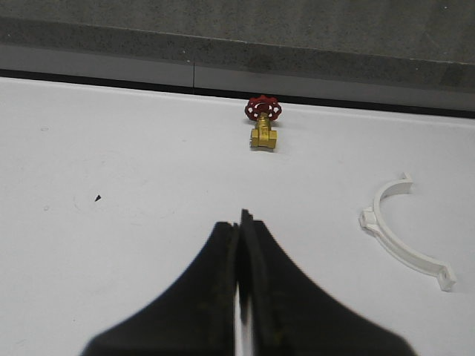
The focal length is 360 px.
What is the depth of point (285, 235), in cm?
39.3
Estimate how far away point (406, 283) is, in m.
0.362
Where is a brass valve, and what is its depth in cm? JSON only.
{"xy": [263, 109], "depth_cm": 51.3}
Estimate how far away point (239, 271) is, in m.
0.117
